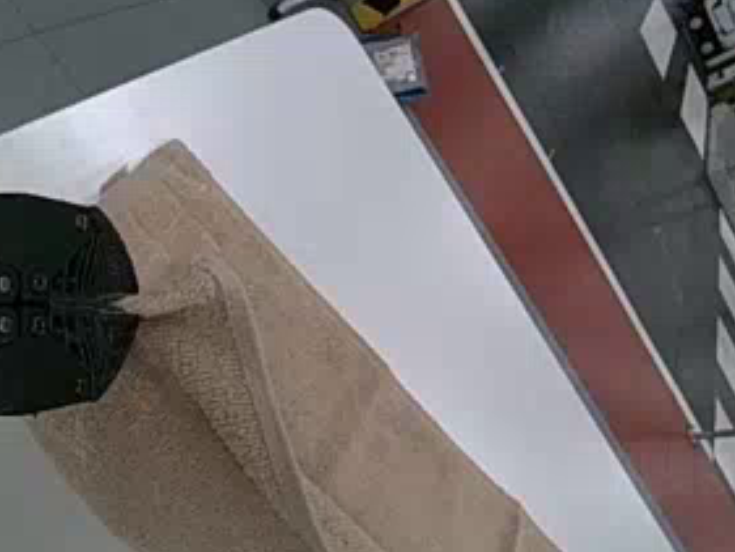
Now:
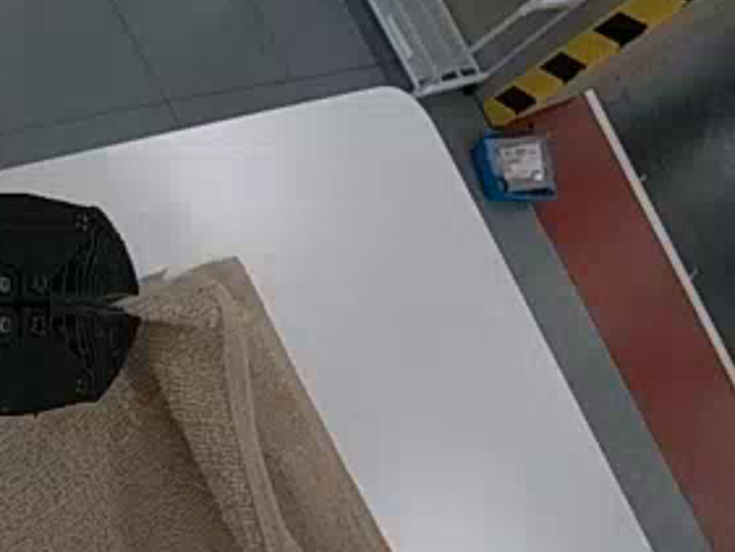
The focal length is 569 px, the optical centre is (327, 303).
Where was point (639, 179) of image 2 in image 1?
[498, 69]
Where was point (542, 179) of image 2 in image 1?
[416, 79]
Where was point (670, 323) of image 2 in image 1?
[536, 201]
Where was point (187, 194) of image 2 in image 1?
[188, 123]
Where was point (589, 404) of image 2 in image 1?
hidden
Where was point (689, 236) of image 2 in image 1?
[544, 120]
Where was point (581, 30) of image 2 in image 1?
out of view
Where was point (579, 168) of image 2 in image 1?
[445, 65]
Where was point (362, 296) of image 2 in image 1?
[332, 194]
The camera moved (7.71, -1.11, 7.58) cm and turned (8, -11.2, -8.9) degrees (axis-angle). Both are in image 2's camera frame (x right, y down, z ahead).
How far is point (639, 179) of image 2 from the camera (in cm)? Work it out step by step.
Match in image 1: (498, 69)
Lens distortion: small
Corrected for the turn = (498, 69) rotated by (-8, 11.2, 8.9) degrees = (648, 180)
Shift in x = 648 - 639 = 9 px, too small to triangulate
Depth by eye ≈ 263.6 cm
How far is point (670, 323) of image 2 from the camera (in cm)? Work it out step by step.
Match in image 1: (536, 201)
Lens distortion: small
Corrected for the turn = (536, 201) rotated by (-8, 11.2, 8.9) degrees = (679, 321)
Shift in x = 679 - 670 = 9 px, too small to triangulate
Depth by eye ≈ 240.4 cm
